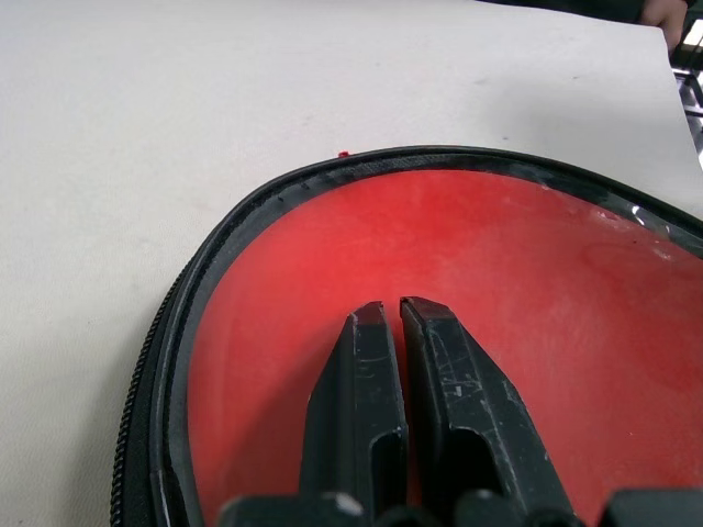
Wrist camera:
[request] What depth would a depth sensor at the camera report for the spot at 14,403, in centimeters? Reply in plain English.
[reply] Looks like 10.1 cm.
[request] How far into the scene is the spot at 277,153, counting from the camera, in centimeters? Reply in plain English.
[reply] About 18.2 cm.
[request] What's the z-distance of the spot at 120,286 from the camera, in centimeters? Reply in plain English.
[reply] Looks like 12.9 cm.
